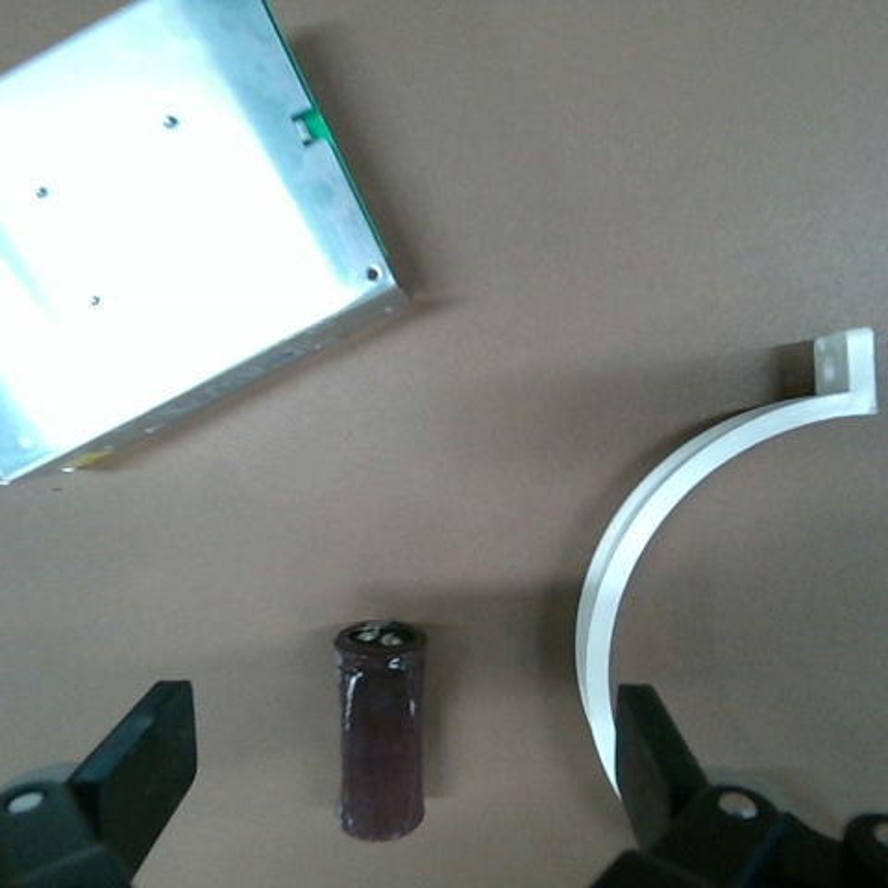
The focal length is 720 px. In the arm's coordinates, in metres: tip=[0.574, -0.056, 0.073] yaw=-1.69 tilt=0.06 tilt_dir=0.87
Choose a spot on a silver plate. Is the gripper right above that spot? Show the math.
Silver plate: at (123, 232)
Where the gripper would land: (432, 622)
Error right in the picture: about -0.080 m
Error up in the picture: about 0.122 m
Picture right, in the arm's axes = (cos(yaw), sin(yaw)) = (cos(-1.69), sin(-1.69)) = (-0.119, -0.993)
Picture up, in the arm's axes = (-sin(yaw), cos(yaw)) = (0.993, -0.119)
Move = error right * picture right + error up * picture up = -0.080 * (-0.119, -0.993) + 0.122 * (0.993, -0.119) = (0.131, 0.065) m
Goal = tip + move = (0.574, -0.056) + (0.131, 0.065) = (0.705, 0.009) m
Length of the move = sqrt(0.131^2 + 0.065^2) = 0.146 m
Lined up (within 0.02 m)? 0.146 >= 0.02, so no
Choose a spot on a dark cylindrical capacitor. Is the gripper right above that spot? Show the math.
Dark cylindrical capacitor: at (383, 731)
Where the gripper would land: (432, 622)
Error right in the picture: about -0.014 m
Error up in the picture: about -0.028 m
Picture right, in the arm's axes = (cos(yaw), sin(yaw)) = (cos(-1.69), sin(-1.69)) = (-0.119, -0.993)
Picture up, in the arm's axes = (-sin(yaw), cos(yaw)) = (0.993, -0.119)
Move = error right * picture right + error up * picture up = -0.014 * (-0.119, -0.993) + (-0.028) * (0.993, -0.119) = (-0.026, 0.017) m
Goal = tip + move = (0.574, -0.056) + (-0.026, 0.017) = (0.548, -0.039) m
Length of the move = sqrt((-0.026)^2 + 0.017^2) = 0.031 m
Lined up (within 0.02 m)? 0.031 >= 0.02, so no
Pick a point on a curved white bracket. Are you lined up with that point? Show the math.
Curved white bracket: at (642, 517)
Where the gripper would land: (432, 622)
Error right in the picture: about 0.065 m
Error up in the picture: about 0.039 m
Picture right, in the arm's axes = (cos(yaw), sin(yaw)) = (cos(-1.69), sin(-1.69)) = (-0.119, -0.993)
Picture up, in the arm's axes = (-sin(yaw), cos(yaw)) = (0.993, -0.119)
Move = error right * picture right + error up * picture up = 0.065 * (-0.119, -0.993) + 0.039 * (0.993, -0.119) = (0.031, -0.069) m
Goal = tip + move = (0.574, -0.056) + (0.031, -0.069) = (0.605, -0.125) m
Length of the move = sqrt(0.031^2 + (-0.069)^2) = 0.076 m
Lined up (within 0.02 m)? 0.076 >= 0.02, so no
